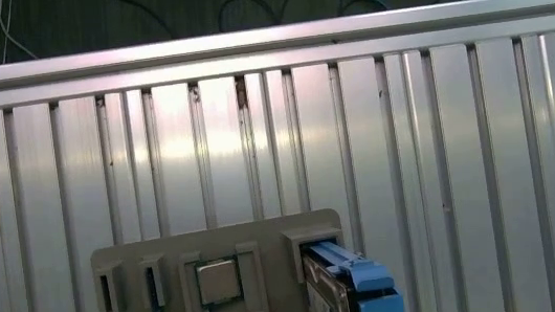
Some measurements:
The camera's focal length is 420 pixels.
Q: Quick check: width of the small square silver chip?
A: I'd estimate 3.2 cm.
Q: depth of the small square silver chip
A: It's roughly 33.0 cm from the lens.
